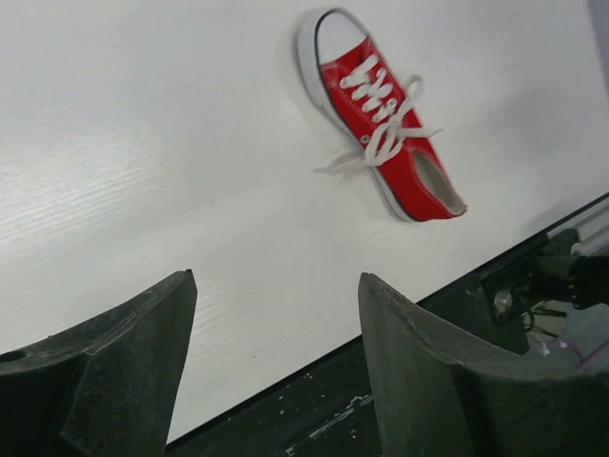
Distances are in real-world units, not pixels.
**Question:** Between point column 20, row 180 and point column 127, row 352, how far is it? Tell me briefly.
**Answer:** approx 31.1 cm

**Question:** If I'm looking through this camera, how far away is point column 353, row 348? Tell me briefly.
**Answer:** Approximately 45.8 cm.

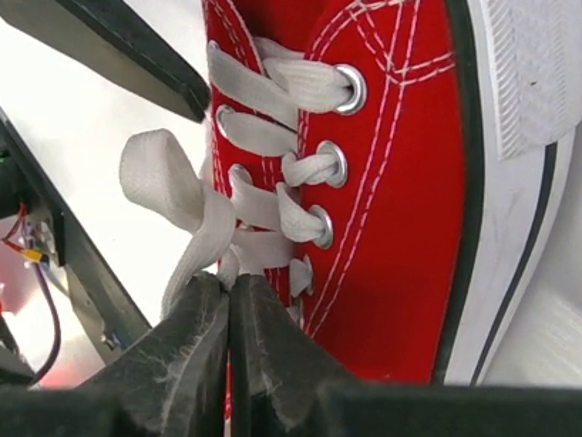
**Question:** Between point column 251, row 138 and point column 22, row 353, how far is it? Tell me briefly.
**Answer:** approx 106.2 cm

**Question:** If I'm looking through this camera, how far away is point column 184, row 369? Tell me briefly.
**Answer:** Approximately 8.5 cm.

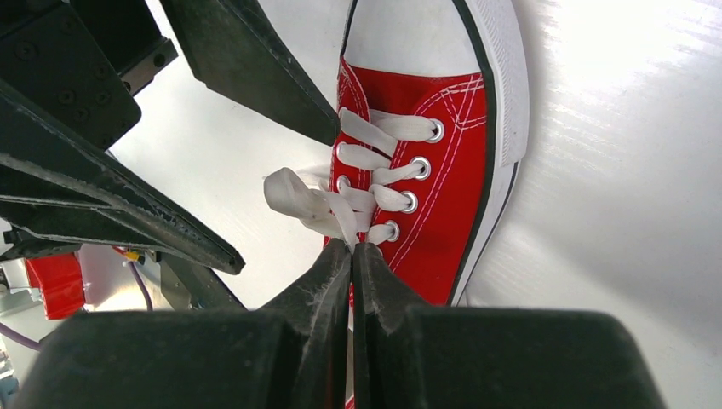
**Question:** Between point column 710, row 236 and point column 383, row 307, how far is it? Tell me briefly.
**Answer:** approx 13.8 cm

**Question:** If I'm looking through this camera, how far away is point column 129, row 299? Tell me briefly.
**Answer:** Approximately 66.4 cm.

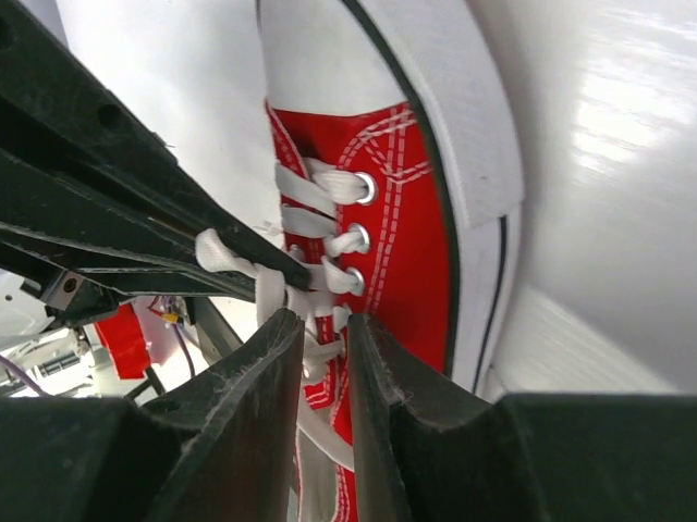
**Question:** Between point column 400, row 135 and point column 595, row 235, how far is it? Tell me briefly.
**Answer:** approx 6.2 cm

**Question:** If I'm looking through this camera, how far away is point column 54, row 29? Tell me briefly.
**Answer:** Approximately 61.1 cm.

